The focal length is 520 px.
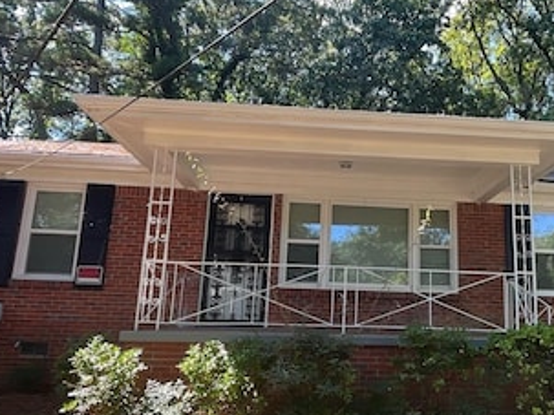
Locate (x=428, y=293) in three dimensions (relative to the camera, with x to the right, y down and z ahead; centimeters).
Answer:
(239, 134, 771)

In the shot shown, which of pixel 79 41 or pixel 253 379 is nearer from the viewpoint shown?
pixel 253 379

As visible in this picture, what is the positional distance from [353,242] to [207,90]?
1319cm

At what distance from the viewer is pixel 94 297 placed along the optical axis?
317 inches

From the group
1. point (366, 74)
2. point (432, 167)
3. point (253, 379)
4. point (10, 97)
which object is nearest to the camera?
point (253, 379)

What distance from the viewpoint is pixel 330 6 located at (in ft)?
62.6

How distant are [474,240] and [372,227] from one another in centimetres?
166

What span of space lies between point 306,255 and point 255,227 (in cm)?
92

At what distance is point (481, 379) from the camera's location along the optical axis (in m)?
5.22

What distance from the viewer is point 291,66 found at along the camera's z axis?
1865 centimetres

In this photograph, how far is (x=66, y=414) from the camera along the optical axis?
638 cm

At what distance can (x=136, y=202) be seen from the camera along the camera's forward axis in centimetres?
843

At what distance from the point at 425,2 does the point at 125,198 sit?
538 inches

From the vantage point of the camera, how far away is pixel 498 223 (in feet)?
26.2

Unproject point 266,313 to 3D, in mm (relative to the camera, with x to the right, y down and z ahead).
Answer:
(-106, 1575, 7630)

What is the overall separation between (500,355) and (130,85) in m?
17.0

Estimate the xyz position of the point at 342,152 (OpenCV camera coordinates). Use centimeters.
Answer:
(87, -67, 650)

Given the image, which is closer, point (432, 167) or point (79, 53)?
point (432, 167)

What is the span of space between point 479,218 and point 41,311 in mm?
6796

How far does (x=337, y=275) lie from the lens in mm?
8079

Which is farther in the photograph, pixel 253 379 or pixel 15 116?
pixel 15 116

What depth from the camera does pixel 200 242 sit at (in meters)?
8.19

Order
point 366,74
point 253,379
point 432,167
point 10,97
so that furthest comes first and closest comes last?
1. point 10,97
2. point 366,74
3. point 432,167
4. point 253,379
